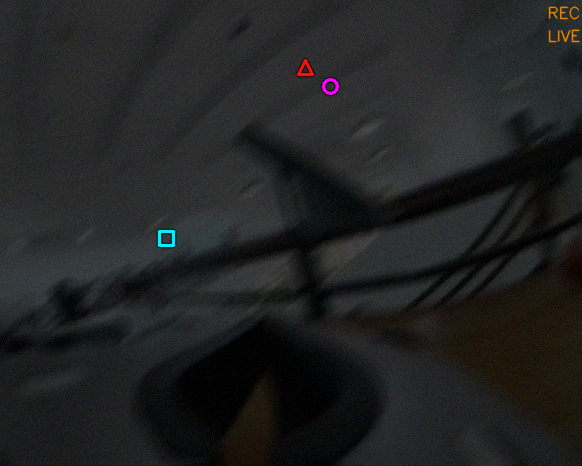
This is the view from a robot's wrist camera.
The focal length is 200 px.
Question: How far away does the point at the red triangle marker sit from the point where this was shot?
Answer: 316 cm.

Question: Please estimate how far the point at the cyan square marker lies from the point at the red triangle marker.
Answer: 573 cm.

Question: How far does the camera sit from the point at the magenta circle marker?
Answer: 376 cm.

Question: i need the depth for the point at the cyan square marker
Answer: 535 cm.

